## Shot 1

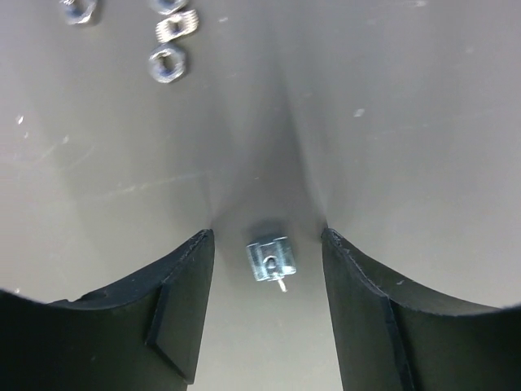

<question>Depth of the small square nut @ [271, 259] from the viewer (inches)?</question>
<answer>6.1 inches</answer>
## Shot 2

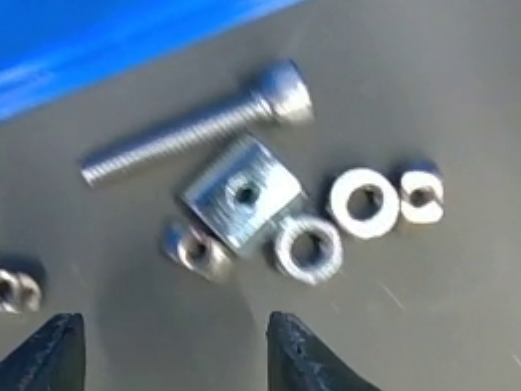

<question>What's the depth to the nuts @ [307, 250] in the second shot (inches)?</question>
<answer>6.5 inches</answer>
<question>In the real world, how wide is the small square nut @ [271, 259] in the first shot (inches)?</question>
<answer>0.8 inches</answer>
